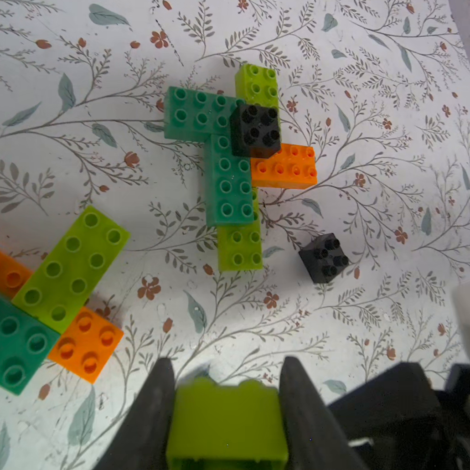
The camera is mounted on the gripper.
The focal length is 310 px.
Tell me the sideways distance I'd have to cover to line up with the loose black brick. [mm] 84 right
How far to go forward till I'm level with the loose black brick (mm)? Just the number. 162
